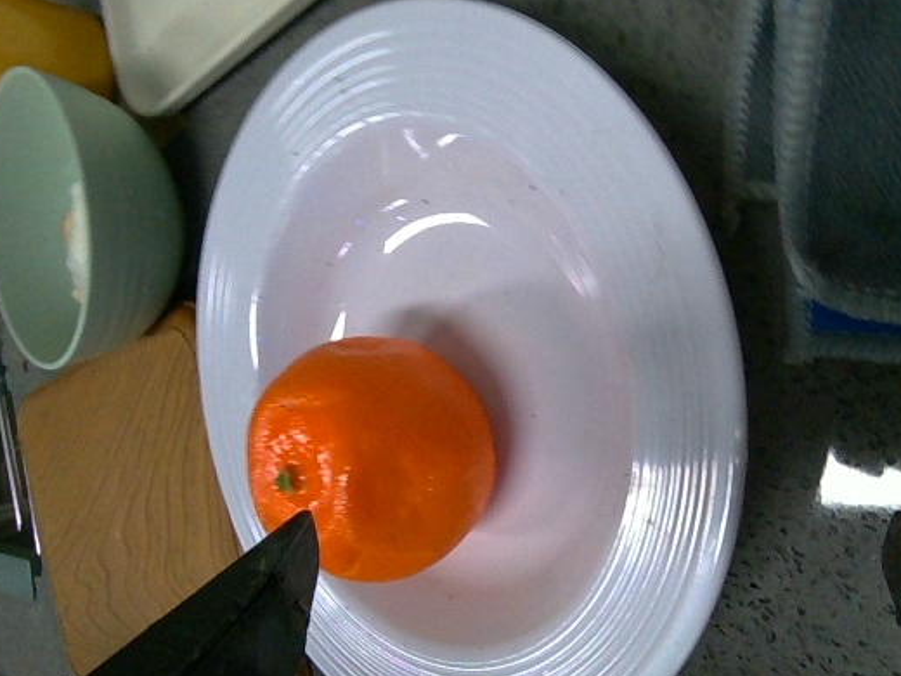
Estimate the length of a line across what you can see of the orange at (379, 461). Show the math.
True size ≈ 7.1 cm
Endpoints: (271, 385), (472, 527)
Apparent size = sqrt((472 - 271)^2 + (527 - 385)^2) = 246 px
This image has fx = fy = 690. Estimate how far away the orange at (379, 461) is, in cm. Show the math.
Distance from the camera = focal length * true size / apparent size = 690 * 7.1 / 246 = 19.9 cm
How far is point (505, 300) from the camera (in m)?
0.214
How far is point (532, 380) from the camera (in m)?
0.209
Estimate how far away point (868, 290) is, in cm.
14.1
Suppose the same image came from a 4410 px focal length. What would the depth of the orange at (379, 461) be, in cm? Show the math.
Distance from the camera = focal length * true size / apparent size = 4410 * 7.1 / 246 = 127.3 cm
